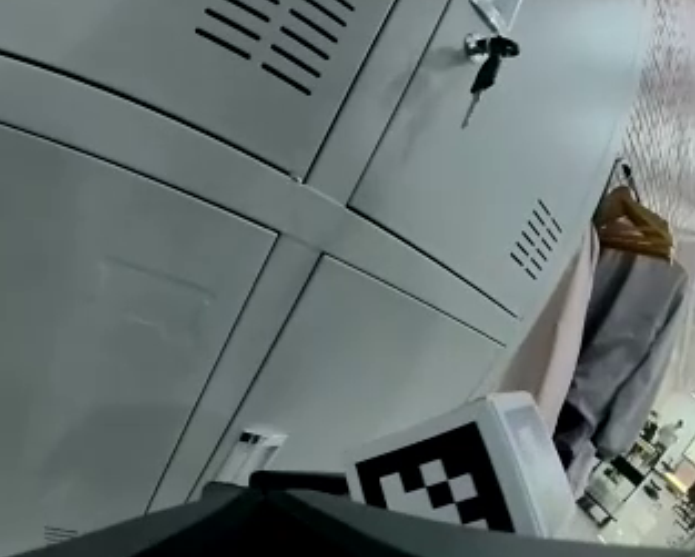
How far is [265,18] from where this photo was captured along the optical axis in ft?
0.48

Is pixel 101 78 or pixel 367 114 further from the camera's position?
pixel 367 114

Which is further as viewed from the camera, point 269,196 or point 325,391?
point 325,391

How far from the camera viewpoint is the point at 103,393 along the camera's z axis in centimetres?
16.8

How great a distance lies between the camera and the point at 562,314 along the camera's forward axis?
691mm

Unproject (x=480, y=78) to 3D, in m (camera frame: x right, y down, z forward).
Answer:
(0.082, -0.118, 0.189)

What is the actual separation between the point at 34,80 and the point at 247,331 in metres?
0.18

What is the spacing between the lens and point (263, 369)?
221mm

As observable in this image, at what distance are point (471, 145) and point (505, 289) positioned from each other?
146 mm

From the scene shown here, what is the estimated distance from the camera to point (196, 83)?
143 millimetres

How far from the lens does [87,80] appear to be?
11.6 cm

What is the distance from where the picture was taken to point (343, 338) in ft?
0.80

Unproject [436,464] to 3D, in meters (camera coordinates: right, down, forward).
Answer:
(0.039, 0.075, 0.126)

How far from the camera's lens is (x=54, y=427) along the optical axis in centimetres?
15.6

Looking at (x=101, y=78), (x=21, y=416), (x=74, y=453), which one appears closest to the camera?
(x=101, y=78)

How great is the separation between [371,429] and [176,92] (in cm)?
31.1

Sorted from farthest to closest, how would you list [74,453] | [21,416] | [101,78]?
[74,453] > [21,416] > [101,78]

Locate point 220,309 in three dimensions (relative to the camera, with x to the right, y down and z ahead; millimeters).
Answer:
(-76, 18, 190)

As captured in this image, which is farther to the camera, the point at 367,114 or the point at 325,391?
the point at 325,391

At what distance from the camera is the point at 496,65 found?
7.38 inches

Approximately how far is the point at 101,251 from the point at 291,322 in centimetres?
12.5

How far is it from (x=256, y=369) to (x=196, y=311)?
0.06 metres

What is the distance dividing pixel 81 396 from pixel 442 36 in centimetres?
32.8
